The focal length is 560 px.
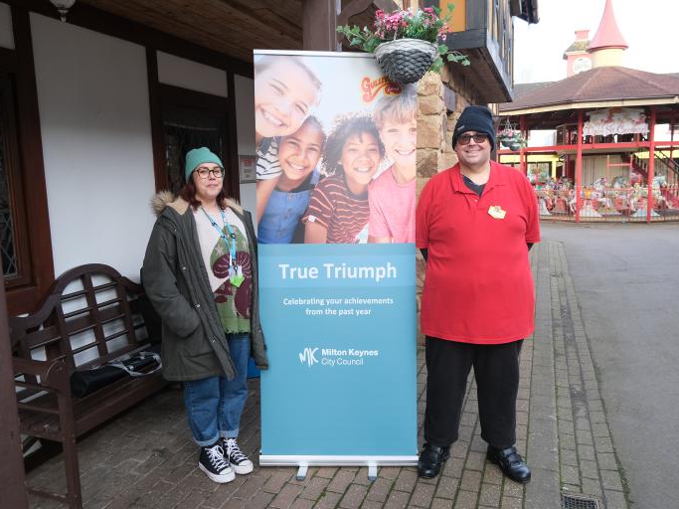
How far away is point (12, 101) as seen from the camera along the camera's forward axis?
337cm

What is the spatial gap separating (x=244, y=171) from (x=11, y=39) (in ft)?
9.52

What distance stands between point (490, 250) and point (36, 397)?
279cm

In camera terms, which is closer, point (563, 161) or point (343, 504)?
point (343, 504)

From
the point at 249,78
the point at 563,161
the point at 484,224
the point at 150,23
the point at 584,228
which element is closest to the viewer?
the point at 484,224

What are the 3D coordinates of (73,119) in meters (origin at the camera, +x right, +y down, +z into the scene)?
(-1.83, -0.92, 3.81)

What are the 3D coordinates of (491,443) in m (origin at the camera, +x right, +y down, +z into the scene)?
(0.86, 1.07, 3.14)

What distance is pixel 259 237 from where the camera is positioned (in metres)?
2.98

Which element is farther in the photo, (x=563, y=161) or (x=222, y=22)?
(x=563, y=161)

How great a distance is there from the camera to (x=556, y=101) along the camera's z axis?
789 inches

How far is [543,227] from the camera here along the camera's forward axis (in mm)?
18966

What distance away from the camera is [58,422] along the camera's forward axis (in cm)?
268

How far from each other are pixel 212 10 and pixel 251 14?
0.32m

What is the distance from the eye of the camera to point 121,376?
363 centimetres

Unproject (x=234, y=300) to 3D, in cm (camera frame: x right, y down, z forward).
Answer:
(-56, 25, 297)

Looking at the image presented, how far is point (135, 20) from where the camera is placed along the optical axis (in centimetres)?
430

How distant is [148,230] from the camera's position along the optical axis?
4.58 m

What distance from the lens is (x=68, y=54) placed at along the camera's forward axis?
375 centimetres

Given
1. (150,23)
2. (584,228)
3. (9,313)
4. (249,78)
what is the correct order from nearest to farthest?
(9,313)
(150,23)
(249,78)
(584,228)

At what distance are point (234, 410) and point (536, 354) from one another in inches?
131

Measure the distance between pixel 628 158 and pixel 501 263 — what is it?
79.7ft

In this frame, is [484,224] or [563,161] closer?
[484,224]

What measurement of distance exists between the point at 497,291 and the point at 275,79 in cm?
157
